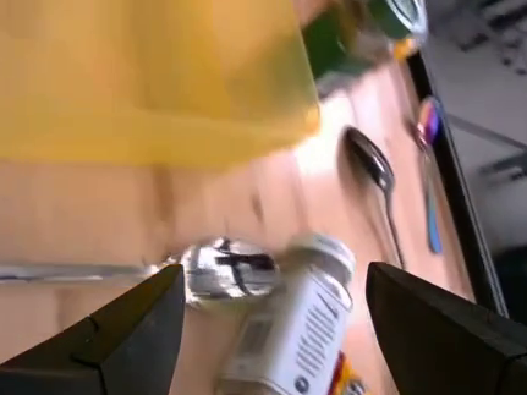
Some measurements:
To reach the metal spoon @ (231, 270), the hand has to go left.
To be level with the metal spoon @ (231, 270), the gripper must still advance 9.4 centimeters.
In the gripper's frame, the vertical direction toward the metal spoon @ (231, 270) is down.
